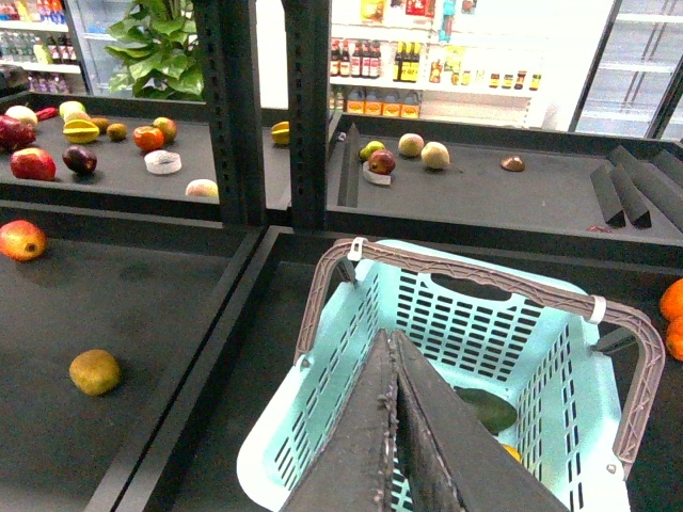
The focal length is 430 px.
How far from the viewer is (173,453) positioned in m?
0.481

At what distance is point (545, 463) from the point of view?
439 mm

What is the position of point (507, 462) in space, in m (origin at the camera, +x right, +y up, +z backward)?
(0.024, -0.032, -0.062)

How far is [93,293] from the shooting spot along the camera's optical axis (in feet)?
2.638

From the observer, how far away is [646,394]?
332 millimetres

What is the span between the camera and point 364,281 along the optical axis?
1.812 ft

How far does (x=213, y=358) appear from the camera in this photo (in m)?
0.595

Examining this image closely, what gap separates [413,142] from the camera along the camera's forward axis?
4.701 ft

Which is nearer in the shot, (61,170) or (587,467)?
(587,467)

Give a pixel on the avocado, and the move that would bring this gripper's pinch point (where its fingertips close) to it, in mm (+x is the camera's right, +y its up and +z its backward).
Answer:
[486,410], offset (181, -192, -459)

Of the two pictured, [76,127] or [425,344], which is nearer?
[425,344]

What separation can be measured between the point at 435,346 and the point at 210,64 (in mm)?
592

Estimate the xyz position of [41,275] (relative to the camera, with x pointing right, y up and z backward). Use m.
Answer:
(-0.598, -0.055, -0.842)

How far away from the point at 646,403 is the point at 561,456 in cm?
11.7

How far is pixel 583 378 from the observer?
43.3 centimetres

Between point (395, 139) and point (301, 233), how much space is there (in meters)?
0.834

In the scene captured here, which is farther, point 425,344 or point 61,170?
point 61,170
